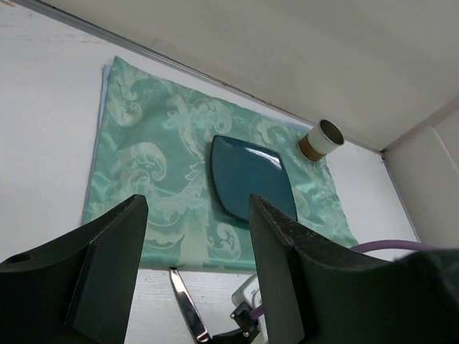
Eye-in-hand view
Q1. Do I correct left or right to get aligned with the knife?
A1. left

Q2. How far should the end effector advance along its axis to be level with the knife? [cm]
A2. 3.0

